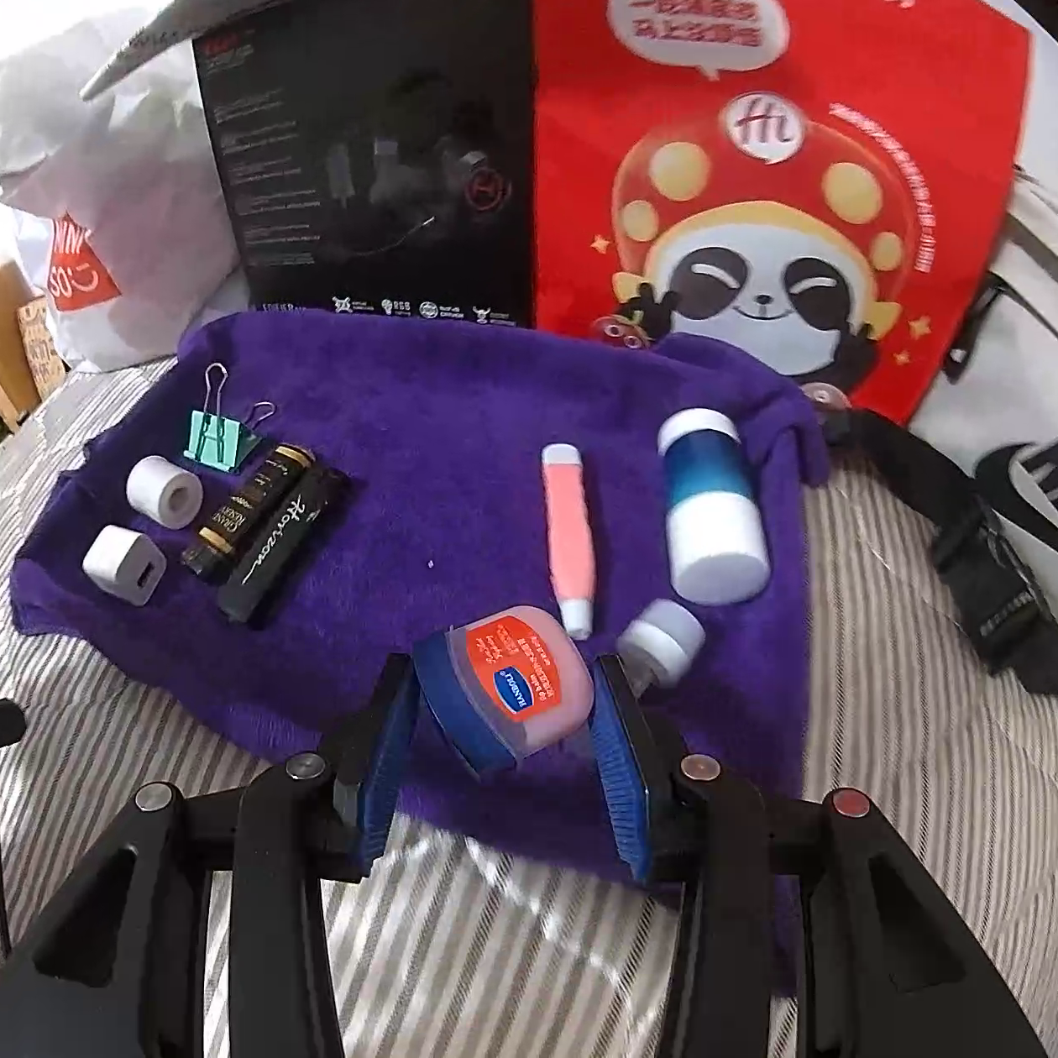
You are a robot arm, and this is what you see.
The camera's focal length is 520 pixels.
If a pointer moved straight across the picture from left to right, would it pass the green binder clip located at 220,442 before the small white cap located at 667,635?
Yes.
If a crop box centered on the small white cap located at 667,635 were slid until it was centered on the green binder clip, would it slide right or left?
Left.
